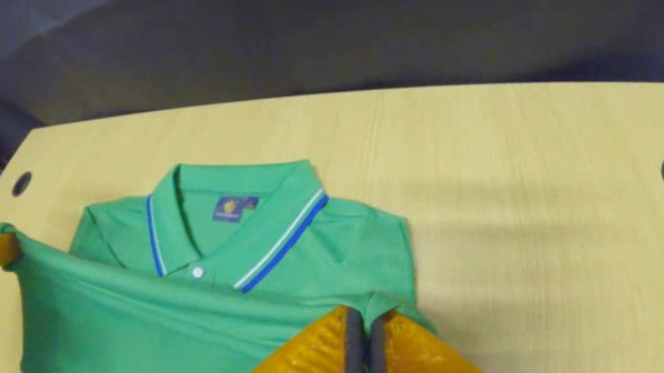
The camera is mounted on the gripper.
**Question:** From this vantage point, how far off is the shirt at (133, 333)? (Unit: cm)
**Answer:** Approx. 23.5 centimeters.

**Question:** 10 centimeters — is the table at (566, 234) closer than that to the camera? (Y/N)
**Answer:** N.

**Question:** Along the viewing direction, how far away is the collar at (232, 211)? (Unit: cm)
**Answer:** Approx. 30.4 centimeters.

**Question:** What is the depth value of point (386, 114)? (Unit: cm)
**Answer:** Approx. 34.5 centimeters.

